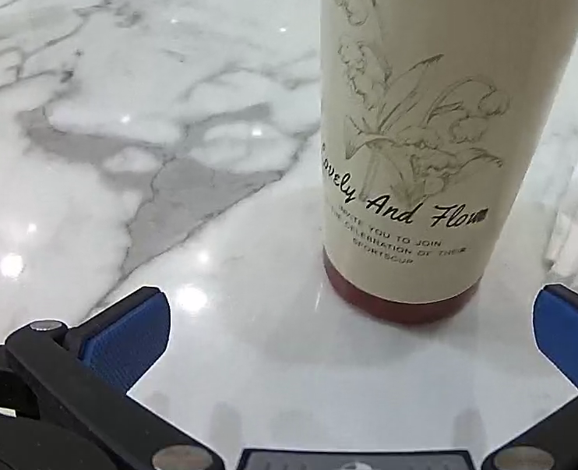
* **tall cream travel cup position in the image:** column 452, row 38
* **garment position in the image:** Not in the image
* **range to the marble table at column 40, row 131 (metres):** 0.290
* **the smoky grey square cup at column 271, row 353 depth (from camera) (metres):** No smoky grey square cup visible
